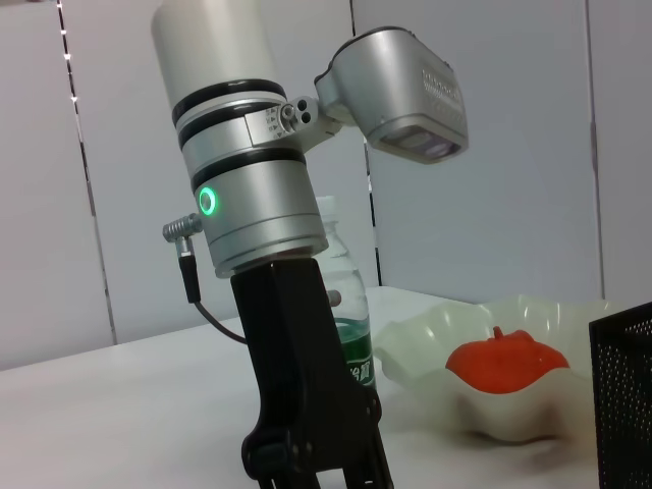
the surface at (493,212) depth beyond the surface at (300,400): 19.6 inches
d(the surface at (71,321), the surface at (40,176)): 7.4 inches
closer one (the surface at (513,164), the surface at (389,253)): The surface at (513,164)
